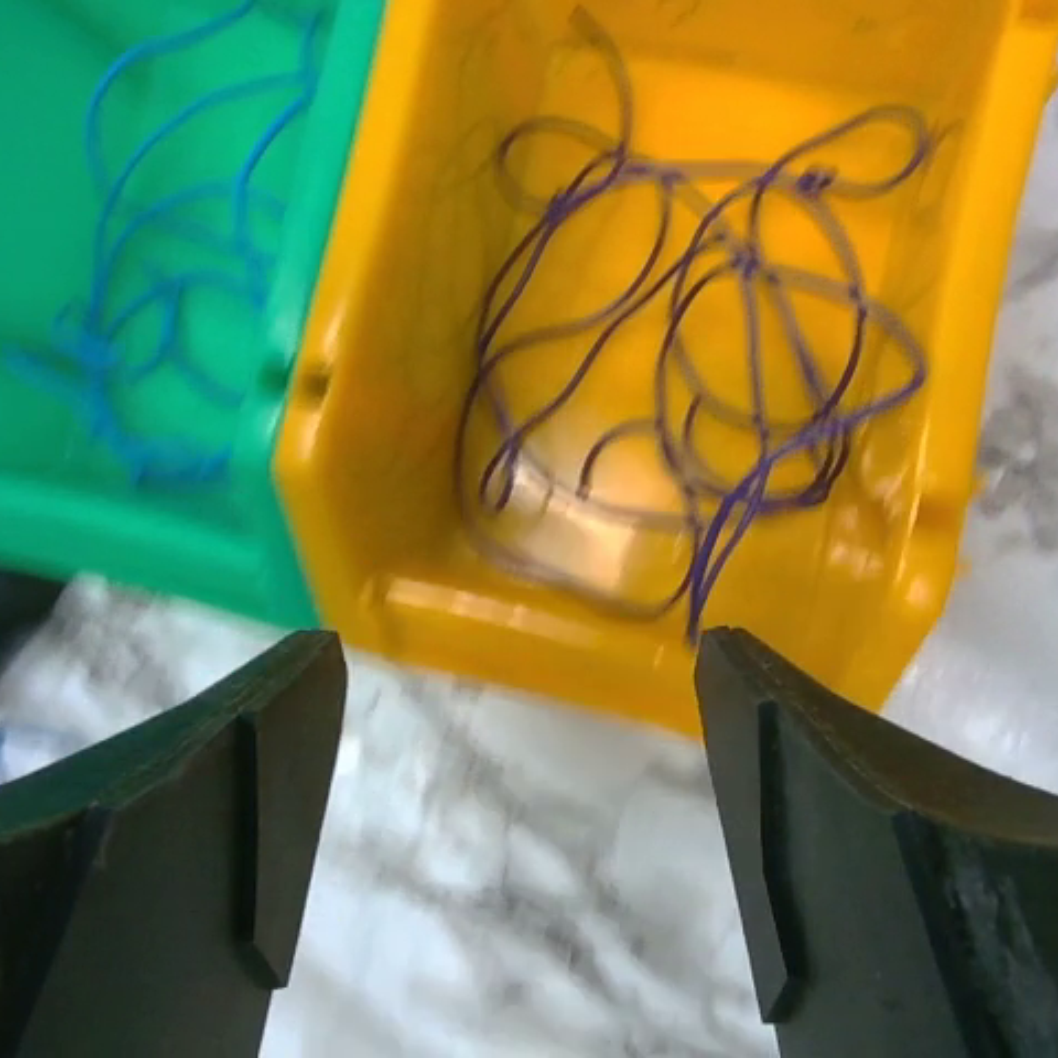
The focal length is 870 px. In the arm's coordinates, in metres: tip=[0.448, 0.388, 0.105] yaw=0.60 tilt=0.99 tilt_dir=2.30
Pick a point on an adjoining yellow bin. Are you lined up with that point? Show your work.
Adjoining yellow bin: at (781, 60)
Where the gripper would land, going straight down: (559, 643)
Offset right in the picture ~ 0.053 m
Offset up in the picture ~ 0.141 m
Picture right, in the arm's axes = (cos(yaw), sin(yaw)) = (cos(0.60), sin(0.60)) = (0.825, 0.565)
Picture up, in the arm's axes = (-sin(yaw), cos(yaw)) = (-0.565, 0.825)
Move = offset right * picture right + offset up * picture up = 0.053 * (0.825, 0.565) + 0.141 * (-0.565, 0.825) = (-0.036, 0.146) m
Goal = tip + move = (0.448, 0.388) + (-0.036, 0.146) = (0.412, 0.534) m
Distance to move = sqrt((-0.036)**2 + 0.146**2) = 0.150 m
Lined up (within 0.02 m)? 0.150 >= 0.02, so no
